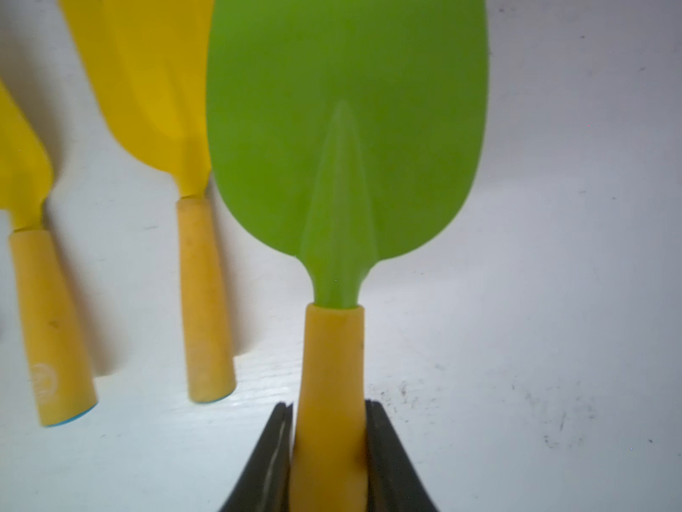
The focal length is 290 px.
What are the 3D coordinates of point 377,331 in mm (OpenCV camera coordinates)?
(22, 44, 180)

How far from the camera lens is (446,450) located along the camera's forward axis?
7.86 inches

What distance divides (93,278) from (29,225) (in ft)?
0.130

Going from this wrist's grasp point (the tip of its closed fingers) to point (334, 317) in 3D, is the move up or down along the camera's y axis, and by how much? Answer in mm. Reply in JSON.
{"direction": "up", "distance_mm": 35}

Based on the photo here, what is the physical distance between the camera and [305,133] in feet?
0.239

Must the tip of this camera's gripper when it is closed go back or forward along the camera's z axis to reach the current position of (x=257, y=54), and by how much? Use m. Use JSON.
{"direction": "back", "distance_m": 0.027}

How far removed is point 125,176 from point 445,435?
249mm

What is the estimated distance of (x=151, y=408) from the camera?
0.183m

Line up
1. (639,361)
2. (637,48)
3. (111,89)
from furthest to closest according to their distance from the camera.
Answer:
1. (639,361)
2. (637,48)
3. (111,89)

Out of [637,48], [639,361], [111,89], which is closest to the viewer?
[111,89]

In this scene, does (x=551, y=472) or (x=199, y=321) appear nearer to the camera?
(x=199, y=321)

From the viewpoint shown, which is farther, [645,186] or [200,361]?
[645,186]

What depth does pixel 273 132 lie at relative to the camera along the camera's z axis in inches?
2.86

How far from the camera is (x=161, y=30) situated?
12.8 cm

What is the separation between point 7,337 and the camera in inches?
6.57

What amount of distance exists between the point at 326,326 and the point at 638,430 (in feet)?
0.821

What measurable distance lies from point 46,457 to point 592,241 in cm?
37.8

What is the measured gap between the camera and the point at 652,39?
6.18 inches

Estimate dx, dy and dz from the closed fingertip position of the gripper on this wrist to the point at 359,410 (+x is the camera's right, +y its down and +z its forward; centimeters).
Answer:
(1.2, -1.2, -1.8)

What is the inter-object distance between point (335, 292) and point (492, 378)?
0.161 meters

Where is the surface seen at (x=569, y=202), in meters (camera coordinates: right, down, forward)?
(0.127, -0.028, 0.171)

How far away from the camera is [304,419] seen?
7.4 cm

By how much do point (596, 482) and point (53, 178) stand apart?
38.9cm

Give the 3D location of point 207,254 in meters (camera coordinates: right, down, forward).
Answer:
(-0.070, -0.001, 0.145)

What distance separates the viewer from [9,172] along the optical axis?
142mm

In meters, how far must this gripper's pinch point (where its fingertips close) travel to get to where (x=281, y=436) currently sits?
0.021

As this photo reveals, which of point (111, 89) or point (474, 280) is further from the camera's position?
point (474, 280)
